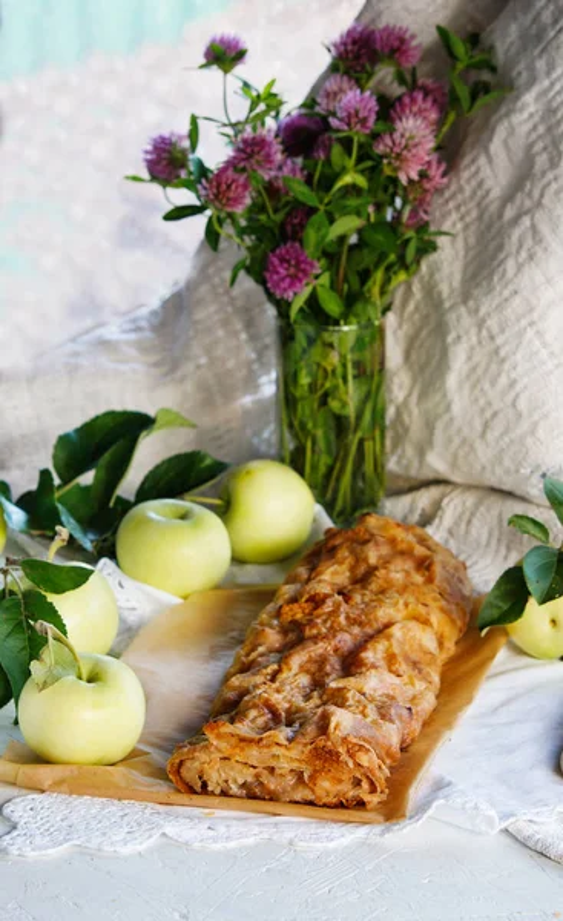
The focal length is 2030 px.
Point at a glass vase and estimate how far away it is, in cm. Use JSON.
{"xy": [335, 412], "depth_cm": 125.6}
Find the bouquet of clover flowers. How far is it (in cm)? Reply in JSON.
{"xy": [332, 226], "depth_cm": 119.1}
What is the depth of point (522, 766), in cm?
102.8
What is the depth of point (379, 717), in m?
1.01
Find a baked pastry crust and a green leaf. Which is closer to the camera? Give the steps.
Baked pastry crust: pixel (335, 671), depth ≈ 104.6 cm
Green leaf: pixel (94, 441), depth ≈ 127.9 cm
Comparison: 104.6 < 127.9
Answer: baked pastry crust
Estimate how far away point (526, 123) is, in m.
1.24
